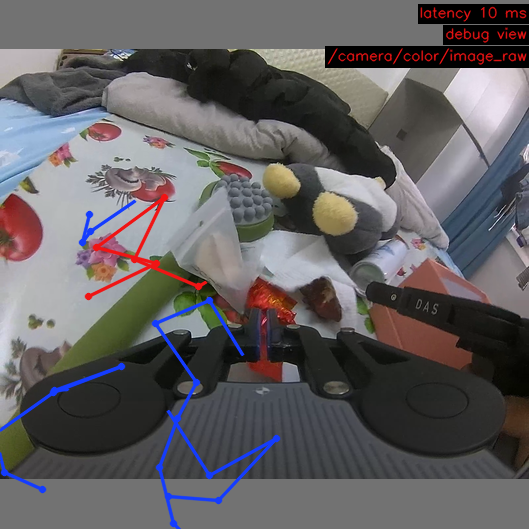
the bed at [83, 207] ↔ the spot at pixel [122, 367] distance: 0.24 m
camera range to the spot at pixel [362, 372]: 0.07 m
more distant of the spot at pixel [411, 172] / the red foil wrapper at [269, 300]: the spot at pixel [411, 172]
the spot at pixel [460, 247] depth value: 1.85 m
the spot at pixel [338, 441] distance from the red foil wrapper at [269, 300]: 0.13 m
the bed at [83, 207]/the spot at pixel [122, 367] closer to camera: the spot at pixel [122, 367]
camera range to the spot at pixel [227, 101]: 0.49 m
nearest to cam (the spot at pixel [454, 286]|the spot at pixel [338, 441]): the spot at pixel [338, 441]
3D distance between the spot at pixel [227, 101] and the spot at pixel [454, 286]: 0.60 m
